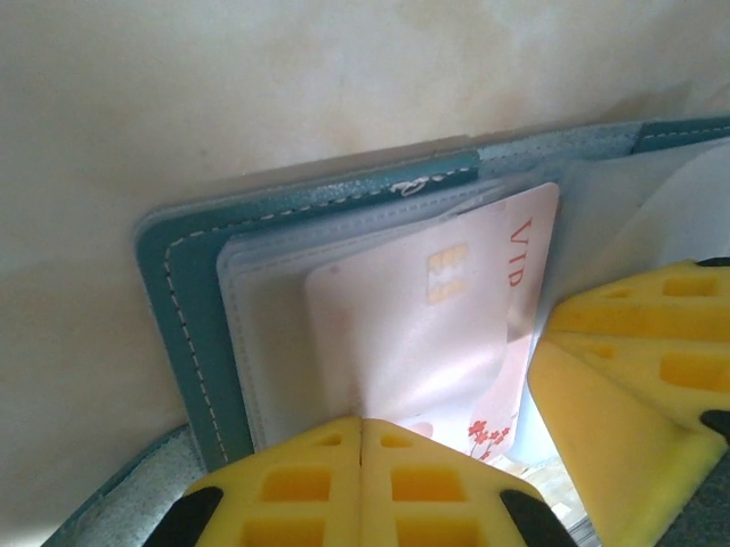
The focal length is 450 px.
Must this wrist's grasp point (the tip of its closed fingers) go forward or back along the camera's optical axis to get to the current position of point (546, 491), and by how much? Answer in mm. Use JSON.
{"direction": "forward", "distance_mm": 109}

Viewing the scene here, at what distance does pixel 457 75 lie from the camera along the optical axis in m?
0.072

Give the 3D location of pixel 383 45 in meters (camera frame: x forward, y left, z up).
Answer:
(0.063, -0.004, 0.033)

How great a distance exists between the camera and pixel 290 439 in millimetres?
81

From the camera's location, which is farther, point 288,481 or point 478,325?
point 478,325

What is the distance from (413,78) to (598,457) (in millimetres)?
73

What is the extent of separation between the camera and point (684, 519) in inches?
2.58

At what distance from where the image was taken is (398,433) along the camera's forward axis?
8.2 centimetres

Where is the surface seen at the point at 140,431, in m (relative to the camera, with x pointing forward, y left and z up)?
(0.076, 0.037, -0.026)

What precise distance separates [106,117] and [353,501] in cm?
5.8

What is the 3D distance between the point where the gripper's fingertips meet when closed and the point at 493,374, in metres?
0.036

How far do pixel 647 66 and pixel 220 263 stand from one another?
95mm

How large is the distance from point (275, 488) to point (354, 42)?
0.223ft

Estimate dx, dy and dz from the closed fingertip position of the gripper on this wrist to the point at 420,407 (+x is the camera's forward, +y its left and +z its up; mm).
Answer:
(4, -13, 6)

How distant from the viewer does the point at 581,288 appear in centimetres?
10.4

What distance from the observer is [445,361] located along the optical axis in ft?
0.310

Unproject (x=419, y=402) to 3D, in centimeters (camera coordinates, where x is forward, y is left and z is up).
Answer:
(9.7, -1.3, -2.7)

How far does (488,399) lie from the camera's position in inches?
4.38

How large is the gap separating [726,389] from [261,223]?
0.252ft

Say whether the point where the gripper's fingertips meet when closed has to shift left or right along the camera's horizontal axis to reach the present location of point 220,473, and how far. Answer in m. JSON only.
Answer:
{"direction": "left", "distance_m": 0.022}

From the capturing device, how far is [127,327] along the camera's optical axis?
0.216 feet

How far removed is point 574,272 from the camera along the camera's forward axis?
3.92 inches

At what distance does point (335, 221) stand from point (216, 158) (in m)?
0.019

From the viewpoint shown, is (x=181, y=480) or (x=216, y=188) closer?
(x=216, y=188)
